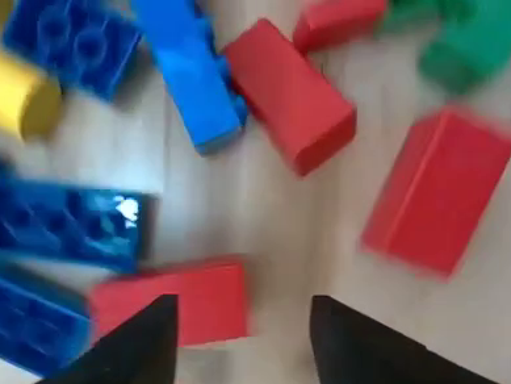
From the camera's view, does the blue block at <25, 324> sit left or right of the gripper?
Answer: left
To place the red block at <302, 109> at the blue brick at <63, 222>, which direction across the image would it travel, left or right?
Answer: left
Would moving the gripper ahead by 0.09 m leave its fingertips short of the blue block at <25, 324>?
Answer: no
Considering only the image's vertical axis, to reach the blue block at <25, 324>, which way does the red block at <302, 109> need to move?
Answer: down
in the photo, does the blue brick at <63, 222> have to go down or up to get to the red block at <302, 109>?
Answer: up
